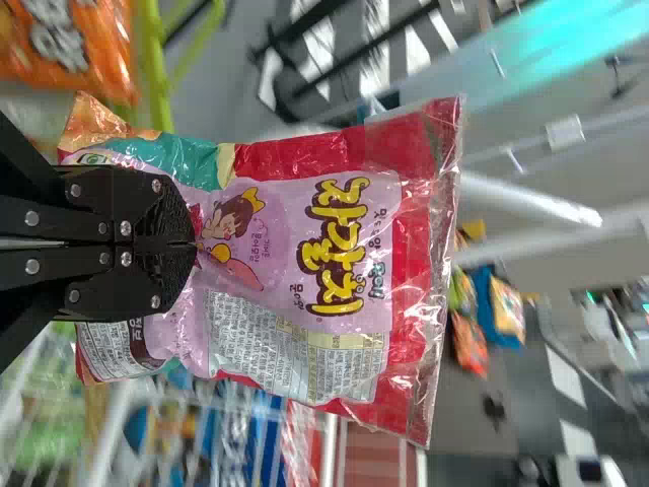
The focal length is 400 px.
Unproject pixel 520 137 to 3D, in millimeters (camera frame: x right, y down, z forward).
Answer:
(832, -451, 1724)

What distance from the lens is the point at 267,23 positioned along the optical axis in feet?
7.382

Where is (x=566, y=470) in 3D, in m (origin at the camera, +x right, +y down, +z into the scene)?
(1.907, 1.847, 3.181)

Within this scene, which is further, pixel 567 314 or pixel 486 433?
pixel 567 314

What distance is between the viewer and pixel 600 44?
160.5cm

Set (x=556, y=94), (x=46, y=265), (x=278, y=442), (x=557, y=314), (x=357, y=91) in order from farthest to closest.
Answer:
1. (x=557, y=314)
2. (x=357, y=91)
3. (x=556, y=94)
4. (x=278, y=442)
5. (x=46, y=265)

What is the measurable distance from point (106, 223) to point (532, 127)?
1.902 metres

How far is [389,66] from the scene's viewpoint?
11.576 feet

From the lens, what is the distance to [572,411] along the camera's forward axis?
5280mm

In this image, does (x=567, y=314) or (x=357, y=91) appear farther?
(x=567, y=314)

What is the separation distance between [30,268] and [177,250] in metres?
0.063

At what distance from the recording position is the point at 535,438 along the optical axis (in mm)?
4005

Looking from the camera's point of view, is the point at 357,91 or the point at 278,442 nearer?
the point at 278,442

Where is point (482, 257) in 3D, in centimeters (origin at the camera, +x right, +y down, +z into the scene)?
(16.8, 1.8, 43.9)

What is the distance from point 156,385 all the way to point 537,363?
523.7 centimetres

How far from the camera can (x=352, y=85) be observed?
2866 mm

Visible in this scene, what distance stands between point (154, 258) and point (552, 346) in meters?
6.307

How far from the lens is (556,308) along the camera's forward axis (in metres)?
5.526

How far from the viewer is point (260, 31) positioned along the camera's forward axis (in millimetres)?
2177

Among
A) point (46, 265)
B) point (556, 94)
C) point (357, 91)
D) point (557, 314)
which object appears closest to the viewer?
point (46, 265)

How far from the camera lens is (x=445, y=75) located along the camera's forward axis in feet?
6.939

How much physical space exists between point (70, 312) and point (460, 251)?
0.406 meters

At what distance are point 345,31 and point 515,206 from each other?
9.917 ft
